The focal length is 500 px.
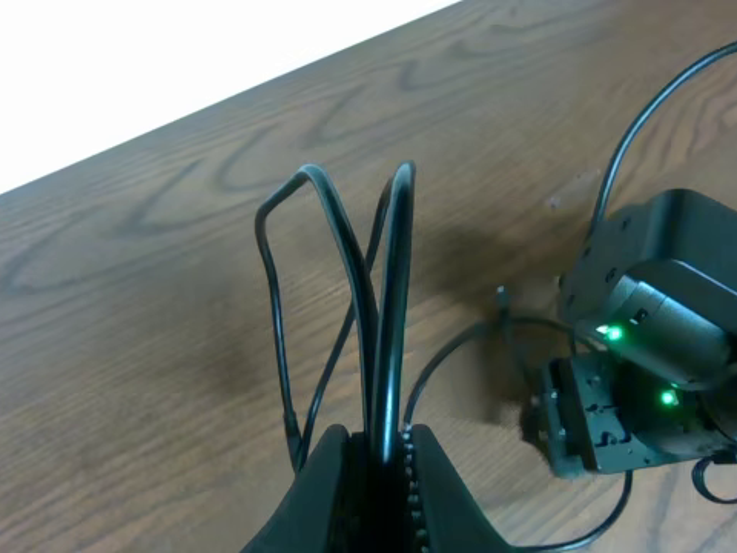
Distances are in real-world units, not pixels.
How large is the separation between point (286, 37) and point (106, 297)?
1.089ft

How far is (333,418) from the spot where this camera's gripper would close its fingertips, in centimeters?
29.9

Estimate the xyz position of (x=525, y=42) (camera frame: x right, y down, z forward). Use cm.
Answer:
(19.9, -29.6, 62.3)

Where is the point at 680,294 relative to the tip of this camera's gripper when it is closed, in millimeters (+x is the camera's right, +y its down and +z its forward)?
(110, -28, 78)

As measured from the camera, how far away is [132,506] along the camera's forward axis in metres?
0.348

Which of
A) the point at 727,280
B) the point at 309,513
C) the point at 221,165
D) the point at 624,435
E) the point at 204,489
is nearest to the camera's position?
the point at 309,513

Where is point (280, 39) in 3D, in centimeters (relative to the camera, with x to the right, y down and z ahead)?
(-9.6, -25.8, 54.2)

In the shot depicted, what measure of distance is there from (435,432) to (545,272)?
0.599ft

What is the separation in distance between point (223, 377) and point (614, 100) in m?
0.527

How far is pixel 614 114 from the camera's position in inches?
22.25

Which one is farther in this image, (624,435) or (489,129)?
(489,129)

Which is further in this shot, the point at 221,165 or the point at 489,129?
the point at 489,129

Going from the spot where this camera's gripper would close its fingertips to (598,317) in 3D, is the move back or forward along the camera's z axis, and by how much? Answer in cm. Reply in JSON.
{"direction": "forward", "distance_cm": 9.8}

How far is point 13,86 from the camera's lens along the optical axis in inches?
16.65

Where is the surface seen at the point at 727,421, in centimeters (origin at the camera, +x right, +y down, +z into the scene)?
(15.5, 6.3, 21.0)

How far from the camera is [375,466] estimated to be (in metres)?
0.084

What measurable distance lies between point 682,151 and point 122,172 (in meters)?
0.593

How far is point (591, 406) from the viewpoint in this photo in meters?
0.274

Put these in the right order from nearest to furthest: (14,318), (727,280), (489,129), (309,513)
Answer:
(309,513) < (727,280) < (14,318) < (489,129)

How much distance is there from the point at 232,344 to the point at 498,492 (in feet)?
0.770

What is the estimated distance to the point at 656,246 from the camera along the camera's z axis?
0.174 metres

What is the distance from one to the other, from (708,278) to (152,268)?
0.410 meters

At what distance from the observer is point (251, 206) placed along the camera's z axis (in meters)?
0.478

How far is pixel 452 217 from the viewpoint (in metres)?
0.483

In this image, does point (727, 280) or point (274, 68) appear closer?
point (727, 280)

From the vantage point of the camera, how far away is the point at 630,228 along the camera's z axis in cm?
19.6

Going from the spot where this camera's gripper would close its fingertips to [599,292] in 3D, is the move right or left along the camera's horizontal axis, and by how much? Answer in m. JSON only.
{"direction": "right", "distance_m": 0.091}
